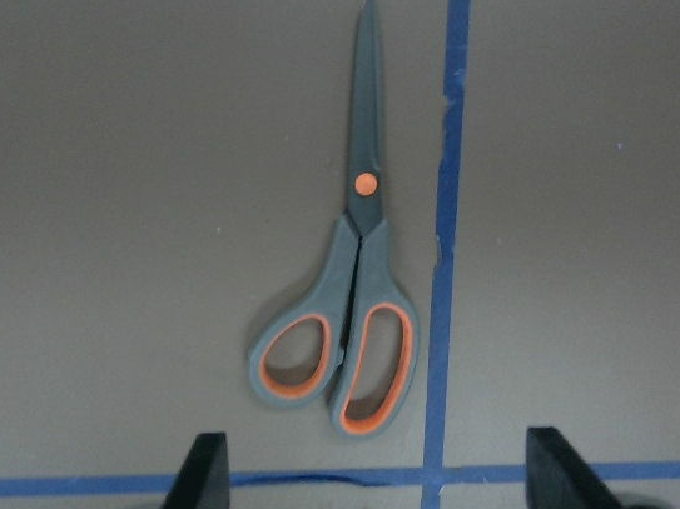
What distance separates the spot at (135, 273) from the spot at (162, 353)?
A) 81 millimetres B) 29 millimetres C) 58 millimetres D) 41 millimetres
Answer: D)
need distance the spot at (206, 454) to the spot at (234, 225)
A) 255 millimetres B) 146 millimetres
Answer: B)
Measure the spot at (216, 71) to the spot at (397, 430), straight line.
A) 1775 millimetres B) 194 millimetres C) 849 millimetres D) 406 millimetres
Answer: B)
